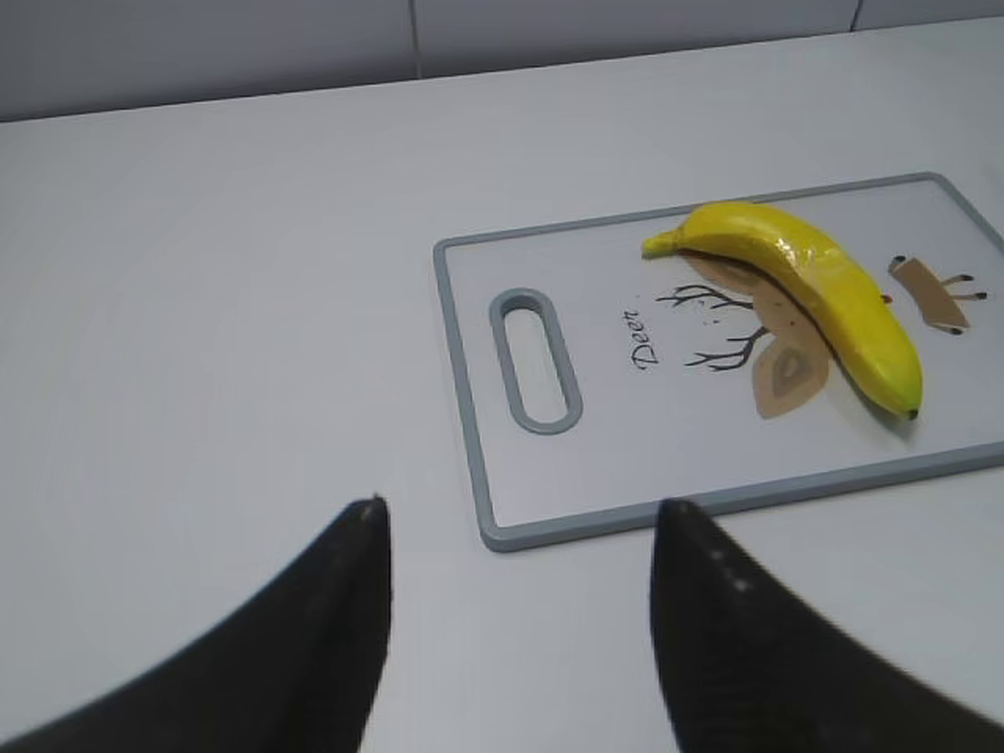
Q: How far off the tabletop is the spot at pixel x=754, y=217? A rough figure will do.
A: 4 cm
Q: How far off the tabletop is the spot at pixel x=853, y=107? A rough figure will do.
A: 0 cm
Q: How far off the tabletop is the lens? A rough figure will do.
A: 34 cm
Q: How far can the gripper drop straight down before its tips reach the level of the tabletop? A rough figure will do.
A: 23 cm
